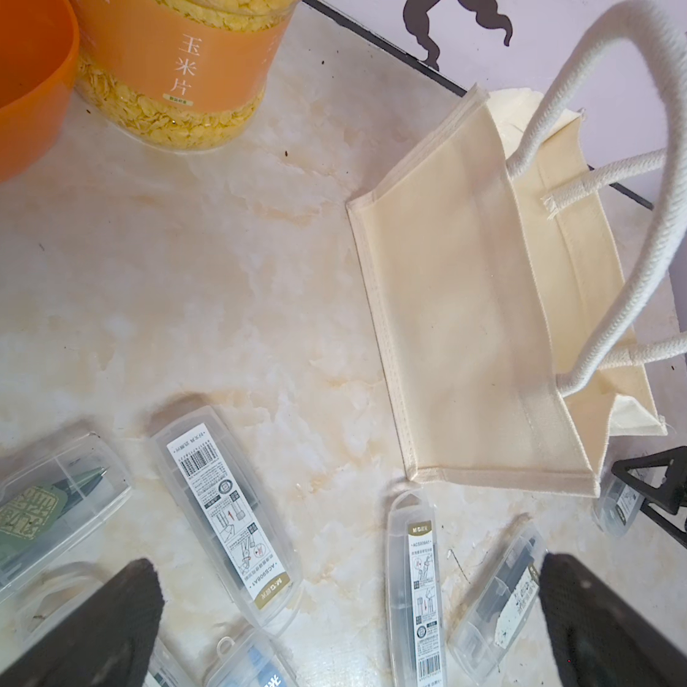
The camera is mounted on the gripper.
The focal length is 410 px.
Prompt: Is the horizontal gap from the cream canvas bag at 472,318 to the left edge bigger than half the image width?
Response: yes

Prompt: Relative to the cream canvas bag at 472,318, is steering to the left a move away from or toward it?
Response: away from

